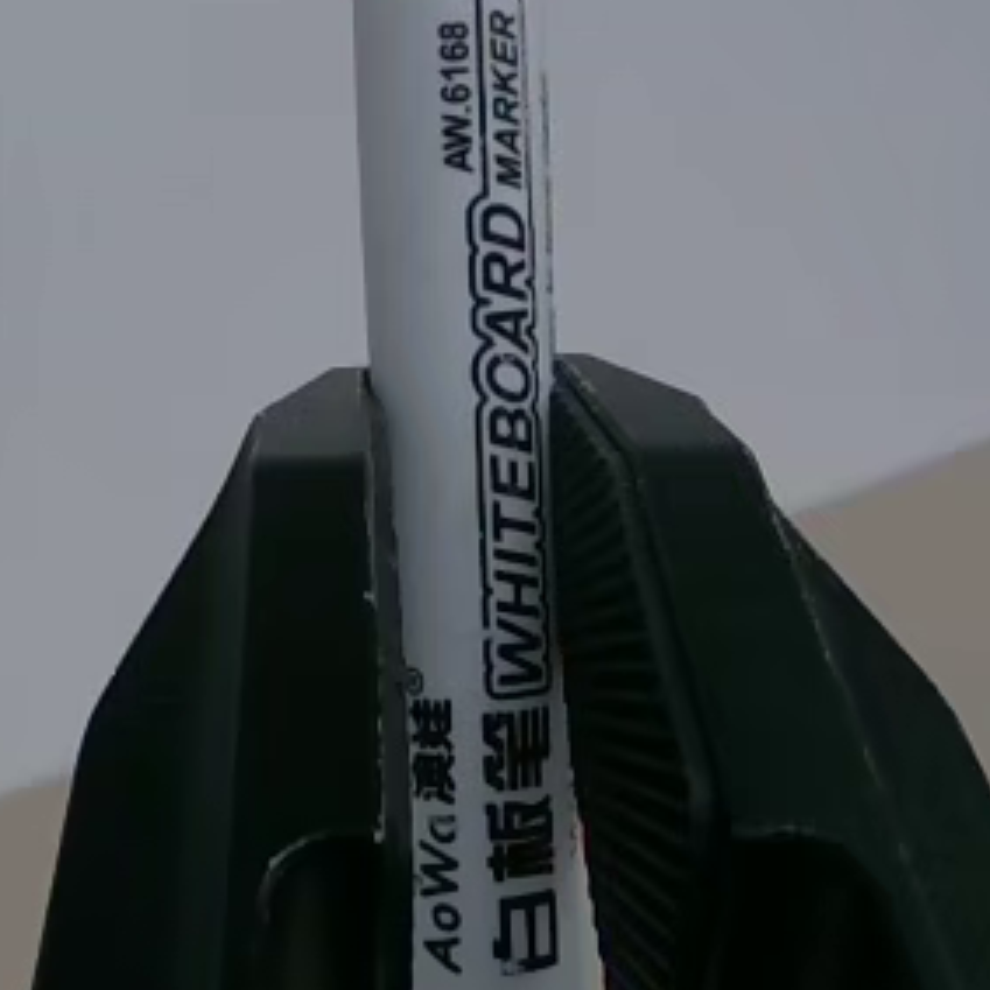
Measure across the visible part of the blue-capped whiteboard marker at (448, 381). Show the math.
Physical span ~ 1.2 cm
Opposite edges: (373, 386), (555, 376)
Apparent span = sqrt((555 - 373)**2 + (386 - 376)**2) = 182 px
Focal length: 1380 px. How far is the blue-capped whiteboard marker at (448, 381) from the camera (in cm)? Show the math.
Distance from the camera = focal length * physical span / apparent span = 1380 * 1.2 / 182 = 9.1 cm
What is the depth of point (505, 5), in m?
0.092
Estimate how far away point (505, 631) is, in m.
0.089
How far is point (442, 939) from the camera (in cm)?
8.8
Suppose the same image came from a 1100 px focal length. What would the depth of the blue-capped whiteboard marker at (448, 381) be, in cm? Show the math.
Distance from the camera = focal length * physical span / apparent span = 1100 * 1.2 / 182 = 7.3 cm
